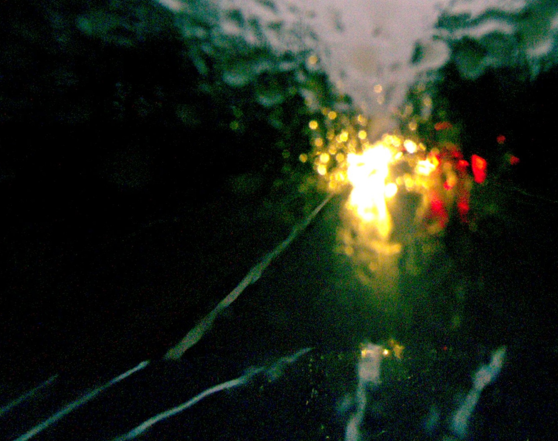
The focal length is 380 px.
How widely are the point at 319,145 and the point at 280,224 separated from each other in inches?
2313

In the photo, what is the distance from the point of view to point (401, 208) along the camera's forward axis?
1042 centimetres

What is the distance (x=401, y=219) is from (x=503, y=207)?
287 centimetres

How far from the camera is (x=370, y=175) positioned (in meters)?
31.8

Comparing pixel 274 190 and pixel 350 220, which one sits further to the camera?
pixel 274 190

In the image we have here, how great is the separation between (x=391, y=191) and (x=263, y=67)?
37071mm

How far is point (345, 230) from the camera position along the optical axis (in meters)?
8.11

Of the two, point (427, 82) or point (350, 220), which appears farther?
point (427, 82)

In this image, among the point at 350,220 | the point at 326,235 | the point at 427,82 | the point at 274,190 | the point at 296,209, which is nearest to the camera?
the point at 326,235

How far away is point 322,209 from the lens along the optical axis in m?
11.3

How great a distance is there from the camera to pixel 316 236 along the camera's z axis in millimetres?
7973

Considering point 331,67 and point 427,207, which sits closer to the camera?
point 427,207

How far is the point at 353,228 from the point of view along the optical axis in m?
8.33

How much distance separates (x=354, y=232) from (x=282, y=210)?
4.69 m

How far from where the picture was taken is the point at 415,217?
29.8 ft

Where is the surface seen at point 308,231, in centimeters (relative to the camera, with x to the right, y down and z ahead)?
(61, 25, 831)

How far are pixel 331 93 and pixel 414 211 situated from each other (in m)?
41.6

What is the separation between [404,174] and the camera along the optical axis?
24.1 meters

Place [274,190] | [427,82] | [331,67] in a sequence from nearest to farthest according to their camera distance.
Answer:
[274,190] < [331,67] < [427,82]

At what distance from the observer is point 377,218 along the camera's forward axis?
9.31 metres

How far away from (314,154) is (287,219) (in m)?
47.4

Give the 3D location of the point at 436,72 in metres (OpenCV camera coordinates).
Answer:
(27.53, -26.20, 62.42)

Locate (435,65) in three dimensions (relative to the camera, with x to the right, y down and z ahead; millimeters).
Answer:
(28214, -28289, 64118)
